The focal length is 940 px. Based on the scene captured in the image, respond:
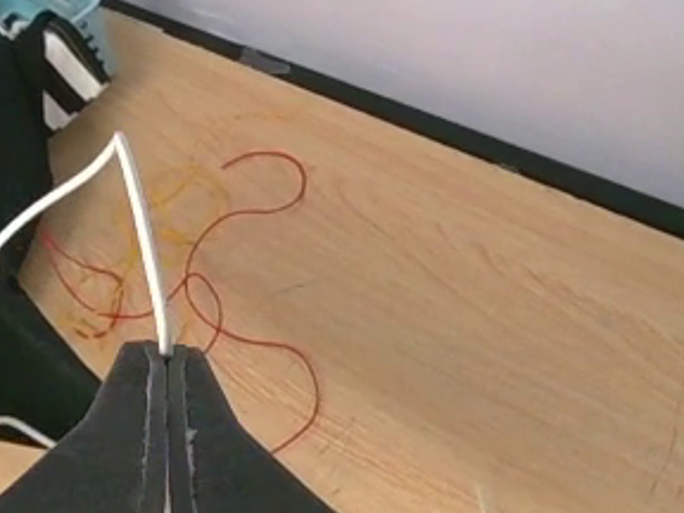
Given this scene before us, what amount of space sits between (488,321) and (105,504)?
565mm

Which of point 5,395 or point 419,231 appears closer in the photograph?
point 5,395

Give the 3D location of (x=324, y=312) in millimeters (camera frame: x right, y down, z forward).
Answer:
(-18, 38, 655)

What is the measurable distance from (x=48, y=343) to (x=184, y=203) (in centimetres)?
42.5

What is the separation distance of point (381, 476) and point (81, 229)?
322 millimetres

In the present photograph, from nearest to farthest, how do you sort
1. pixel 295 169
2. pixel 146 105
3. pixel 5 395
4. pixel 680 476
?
pixel 5 395, pixel 680 476, pixel 295 169, pixel 146 105

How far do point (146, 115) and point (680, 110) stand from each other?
0.426m

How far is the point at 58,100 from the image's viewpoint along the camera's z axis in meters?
0.764

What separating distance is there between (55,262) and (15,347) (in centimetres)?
42.1

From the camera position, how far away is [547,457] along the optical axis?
57.3 cm

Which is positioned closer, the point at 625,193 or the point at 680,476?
the point at 680,476

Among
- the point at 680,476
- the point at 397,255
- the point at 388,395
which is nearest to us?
the point at 680,476

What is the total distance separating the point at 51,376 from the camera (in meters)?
0.315

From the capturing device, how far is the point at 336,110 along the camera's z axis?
30.29 inches

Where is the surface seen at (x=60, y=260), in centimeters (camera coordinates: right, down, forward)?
(-22.9, 0.2, 71.5)

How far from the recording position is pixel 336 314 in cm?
65.2

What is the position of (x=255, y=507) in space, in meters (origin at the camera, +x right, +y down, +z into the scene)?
(-0.008, 0.022, 0.081)

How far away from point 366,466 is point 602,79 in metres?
0.300

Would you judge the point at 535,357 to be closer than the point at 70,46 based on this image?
Yes

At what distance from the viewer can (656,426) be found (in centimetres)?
57.7

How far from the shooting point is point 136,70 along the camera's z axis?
0.838 metres

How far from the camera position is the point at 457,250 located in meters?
0.670

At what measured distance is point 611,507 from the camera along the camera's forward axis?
55.2 centimetres
